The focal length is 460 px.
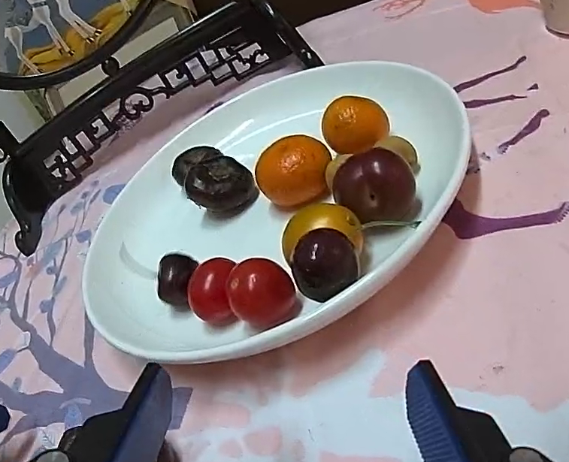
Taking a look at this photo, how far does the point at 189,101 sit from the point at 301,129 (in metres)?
0.251

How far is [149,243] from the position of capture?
324 mm

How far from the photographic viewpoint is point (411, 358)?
18.0 centimetres

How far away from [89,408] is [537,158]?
0.291 m

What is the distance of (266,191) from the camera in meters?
0.272

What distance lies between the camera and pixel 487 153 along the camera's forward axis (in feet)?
0.785

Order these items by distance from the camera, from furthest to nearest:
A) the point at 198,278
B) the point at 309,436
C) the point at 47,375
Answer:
1. the point at 47,375
2. the point at 198,278
3. the point at 309,436

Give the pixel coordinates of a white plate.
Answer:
(434,184)

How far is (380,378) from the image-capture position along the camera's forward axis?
0.589 ft

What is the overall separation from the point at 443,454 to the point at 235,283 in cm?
13.2

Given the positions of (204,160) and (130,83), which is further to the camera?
(130,83)

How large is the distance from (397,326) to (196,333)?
10.5 cm

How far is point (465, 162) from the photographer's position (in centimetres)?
19.9

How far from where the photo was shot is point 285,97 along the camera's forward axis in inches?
14.14

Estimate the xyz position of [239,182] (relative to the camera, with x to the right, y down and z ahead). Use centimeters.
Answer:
(-2.9, -3.1, 29.5)

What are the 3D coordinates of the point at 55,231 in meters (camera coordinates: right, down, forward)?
(-0.256, -0.002, 0.474)

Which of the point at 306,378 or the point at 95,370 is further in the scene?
the point at 95,370

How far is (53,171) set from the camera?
1.689ft
